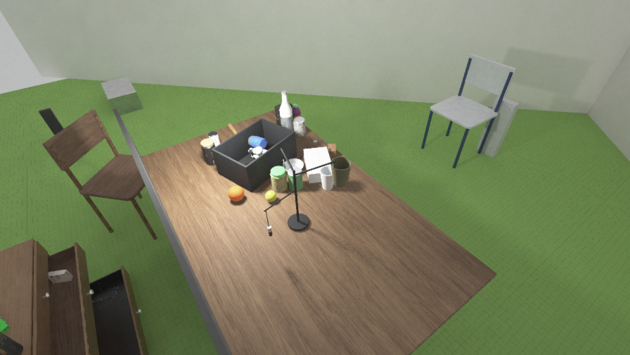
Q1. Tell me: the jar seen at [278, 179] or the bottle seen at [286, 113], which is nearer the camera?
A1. jar

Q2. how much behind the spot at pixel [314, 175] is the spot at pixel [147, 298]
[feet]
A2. 1.2

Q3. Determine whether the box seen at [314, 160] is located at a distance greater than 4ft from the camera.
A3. Yes

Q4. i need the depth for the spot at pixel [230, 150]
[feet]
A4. 5.7

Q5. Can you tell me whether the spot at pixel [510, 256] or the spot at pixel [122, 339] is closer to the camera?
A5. spot at pixel [122, 339]

